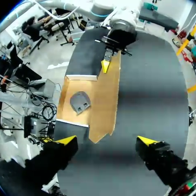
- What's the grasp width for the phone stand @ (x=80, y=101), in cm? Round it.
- roughly 8 cm
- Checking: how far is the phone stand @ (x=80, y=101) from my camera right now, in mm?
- roughly 333 mm
